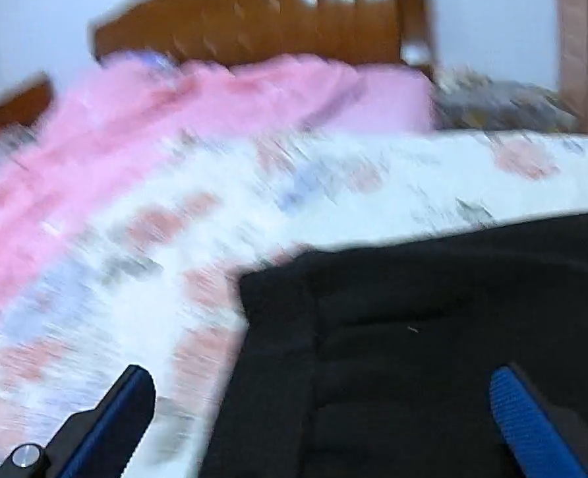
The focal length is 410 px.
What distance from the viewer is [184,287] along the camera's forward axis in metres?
0.385

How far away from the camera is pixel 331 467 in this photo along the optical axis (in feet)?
0.473

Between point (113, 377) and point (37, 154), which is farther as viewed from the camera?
point (37, 154)

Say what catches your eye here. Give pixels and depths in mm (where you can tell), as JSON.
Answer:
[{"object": "black pants", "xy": [457, 402], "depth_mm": 166}, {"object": "pink duvet", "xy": [167, 138]}, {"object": "wooden headboard", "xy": [273, 6], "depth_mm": 1635}, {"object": "floral bedspread", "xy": [339, 191], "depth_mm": 475}]

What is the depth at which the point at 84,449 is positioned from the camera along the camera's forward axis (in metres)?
0.069

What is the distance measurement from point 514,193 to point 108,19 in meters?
2.375

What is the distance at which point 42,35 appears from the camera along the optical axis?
7.092 ft

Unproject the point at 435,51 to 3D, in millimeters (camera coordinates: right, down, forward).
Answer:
(636, -877, 1658)

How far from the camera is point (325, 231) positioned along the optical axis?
41.3 cm

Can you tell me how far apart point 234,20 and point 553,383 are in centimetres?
194.6

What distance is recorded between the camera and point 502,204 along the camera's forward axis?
0.384 m

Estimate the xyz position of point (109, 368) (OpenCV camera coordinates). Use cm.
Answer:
(-15.8, 10.7, 30.7)

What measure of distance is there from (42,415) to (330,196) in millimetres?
378

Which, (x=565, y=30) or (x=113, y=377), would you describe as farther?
(x=565, y=30)

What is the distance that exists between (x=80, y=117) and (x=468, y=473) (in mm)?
1677

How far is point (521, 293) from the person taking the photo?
0.689ft

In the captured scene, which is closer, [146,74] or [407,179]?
[407,179]

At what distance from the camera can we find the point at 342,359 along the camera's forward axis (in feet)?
0.662
